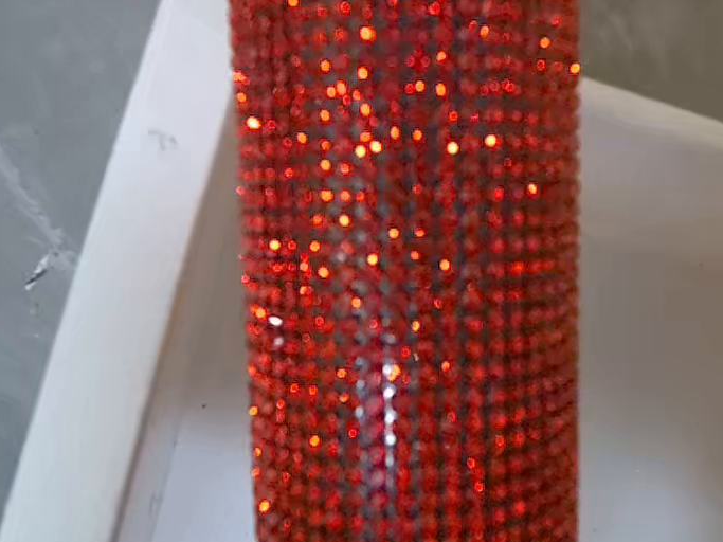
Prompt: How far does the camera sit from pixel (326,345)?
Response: Roughly 2.9in.

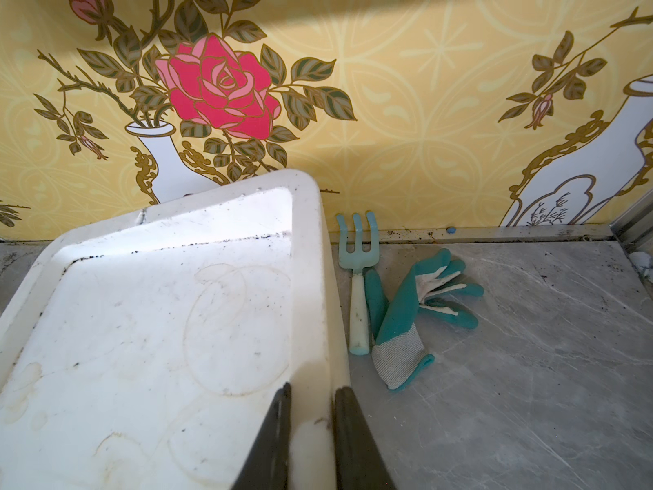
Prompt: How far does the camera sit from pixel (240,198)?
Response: Roughly 6.0in.

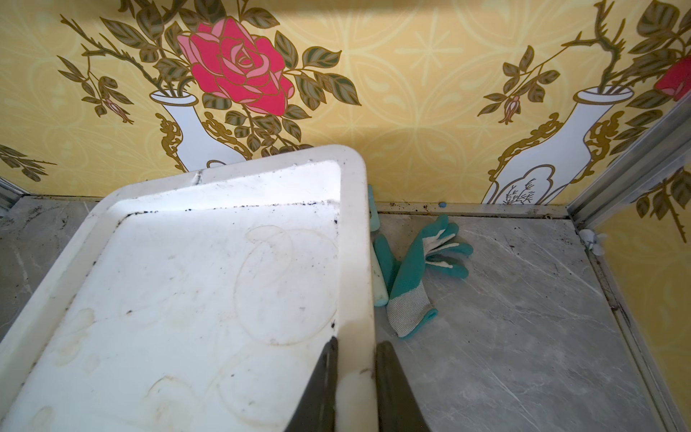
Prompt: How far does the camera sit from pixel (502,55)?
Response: Roughly 10.4in.

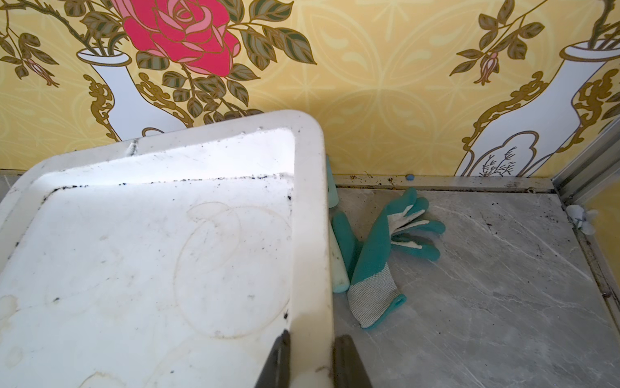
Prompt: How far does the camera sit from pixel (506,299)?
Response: Roughly 13.8in.

